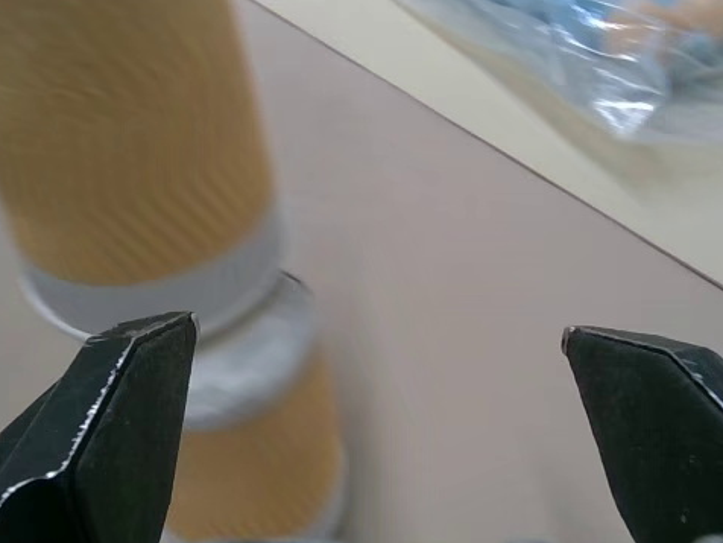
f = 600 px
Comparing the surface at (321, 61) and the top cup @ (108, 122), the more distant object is the surface at (321, 61).
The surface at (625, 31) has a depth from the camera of 38.1 cm.
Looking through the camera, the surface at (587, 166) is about 34.1 cm away.
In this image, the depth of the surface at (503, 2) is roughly 42.5 cm.
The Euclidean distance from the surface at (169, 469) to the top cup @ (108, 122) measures 5.6 cm.
